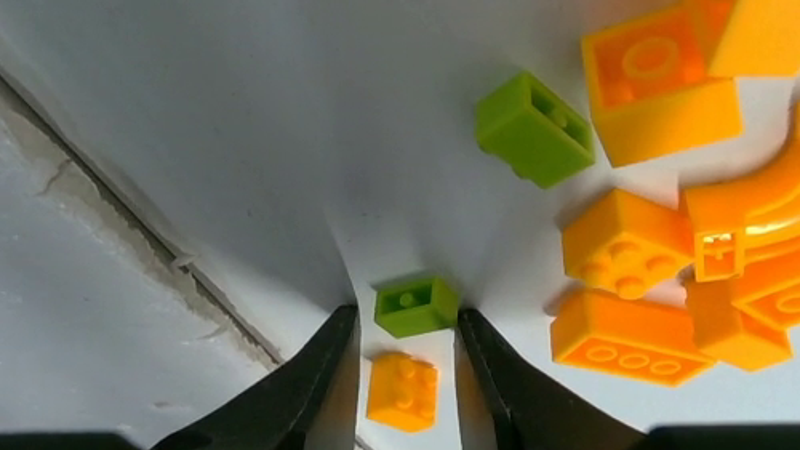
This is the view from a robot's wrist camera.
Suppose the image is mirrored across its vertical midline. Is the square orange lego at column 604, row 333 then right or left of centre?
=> left
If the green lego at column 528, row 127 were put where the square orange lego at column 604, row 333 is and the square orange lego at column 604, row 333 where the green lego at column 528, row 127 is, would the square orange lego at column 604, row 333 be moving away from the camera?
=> no
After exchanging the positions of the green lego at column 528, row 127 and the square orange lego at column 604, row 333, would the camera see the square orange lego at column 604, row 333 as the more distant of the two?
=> no
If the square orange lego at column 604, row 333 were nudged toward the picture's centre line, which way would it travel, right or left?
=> left
